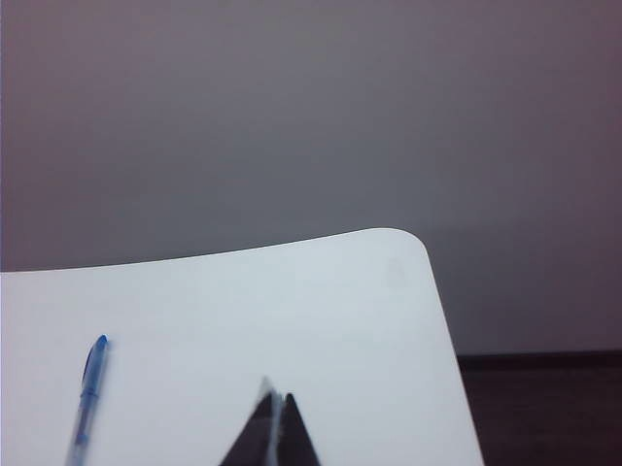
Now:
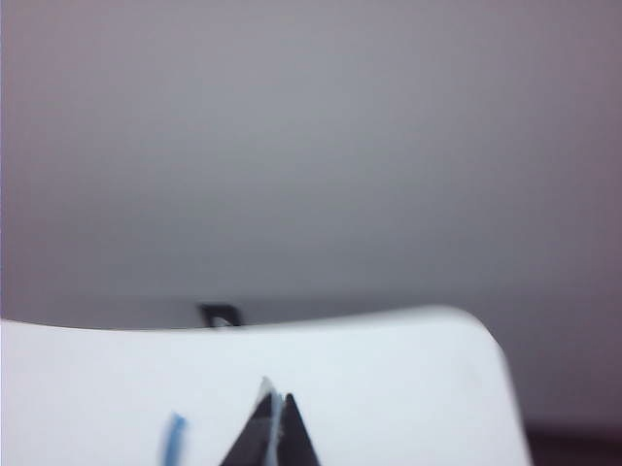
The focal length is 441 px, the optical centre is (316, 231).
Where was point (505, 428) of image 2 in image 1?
[441, 333]
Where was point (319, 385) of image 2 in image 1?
[260, 307]
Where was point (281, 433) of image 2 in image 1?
on the gripper
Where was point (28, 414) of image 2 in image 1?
out of view
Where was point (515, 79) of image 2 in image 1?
[460, 21]
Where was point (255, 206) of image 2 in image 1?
[200, 155]
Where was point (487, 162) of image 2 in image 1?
[433, 109]
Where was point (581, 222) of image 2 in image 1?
[521, 171]
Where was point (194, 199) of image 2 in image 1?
[136, 147]
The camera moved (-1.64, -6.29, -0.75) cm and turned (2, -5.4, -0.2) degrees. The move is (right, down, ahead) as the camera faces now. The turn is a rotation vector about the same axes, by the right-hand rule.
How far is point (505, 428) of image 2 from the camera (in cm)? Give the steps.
Same point in image 1: (441, 333)
Lens distortion: small
With the camera's turn undone = (441, 333) rotated by (-2, 5.4, 0.2) degrees = (488, 353)
Disparity in y = 353 - 428 = -75 px
Pixels from centre = 353 - 231 = 122 px
Depth = (focal length × move down - pixels from centre × move ahead) / disparity = (441 × (-6.29) - 122 × (-0.75)) / (-75) = (-2773.89 - (-91.5)) / (-75) = -2682.39 / (-75) = 35.8 cm
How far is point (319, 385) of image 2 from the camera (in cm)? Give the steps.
Same point in image 1: (260, 307)
Lens distortion: small
With the camera's turn undone = (260, 307) rotated by (-2, 5.4, 0.2) degrees = (301, 322)
Disparity in y = 322 - 385 = -63 px
Pixels from centre = 322 - 231 = 91 px
Depth = (focal length × move down - pixels from centre × move ahead) / disparity = (441 × (-6.29) - 91 × (-0.75)) / (-63) = (-2773.89 - (-68.25)) / (-63) = -2705.64 / (-63) = 42.9 cm
